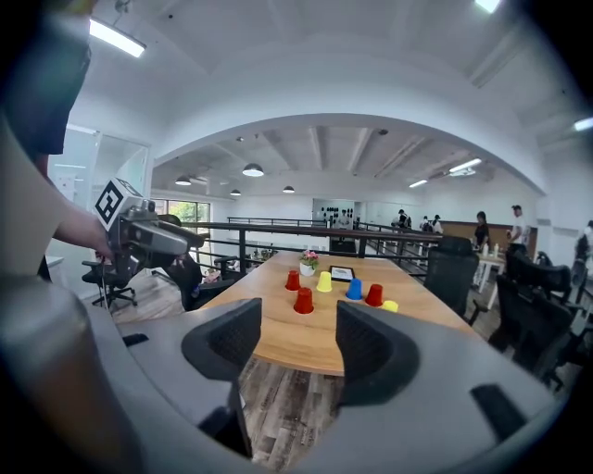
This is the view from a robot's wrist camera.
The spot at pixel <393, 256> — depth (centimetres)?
Maybe 119.9 centimetres.
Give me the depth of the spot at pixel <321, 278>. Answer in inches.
About 24.4 inches.
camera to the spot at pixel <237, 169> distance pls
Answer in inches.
Somewhere near 211.0 inches.
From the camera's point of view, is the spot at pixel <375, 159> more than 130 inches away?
Yep
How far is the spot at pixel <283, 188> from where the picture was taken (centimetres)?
Looks like 628.0 centimetres.
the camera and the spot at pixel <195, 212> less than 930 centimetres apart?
Yep
